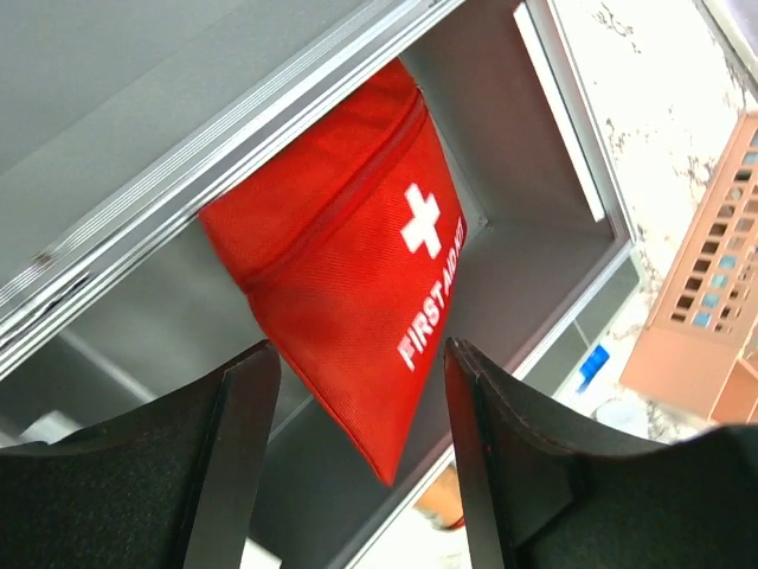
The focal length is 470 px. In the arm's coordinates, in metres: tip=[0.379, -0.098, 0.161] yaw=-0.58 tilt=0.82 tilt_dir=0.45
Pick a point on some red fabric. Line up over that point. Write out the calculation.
Red fabric: pixel (309, 236)
Where the gripper would land: (301, 311)
Gap right in the picture ≈ 0.010 m
Gap up in the picture ≈ 0.030 m
Picture right, in the arm's axes = (cos(yaw), sin(yaw)) = (cos(-0.58), sin(-0.58)) = (0.836, -0.548)
Picture up, in the arm's axes = (-sin(yaw), cos(yaw)) = (0.548, 0.836)
Move = gap right × picture right + gap up × picture up = 0.010 × (0.836, -0.548) + 0.030 × (0.548, 0.836) = (0.025, 0.020) m
Target = tip + move = (0.379, -0.098) + (0.025, 0.020) = (0.404, -0.078) m
Distance to move = √(0.025² + 0.020²) = 0.032 m
Lined up to begin with (within 0.02 m)? 0.032 ≥ 0.02, so no
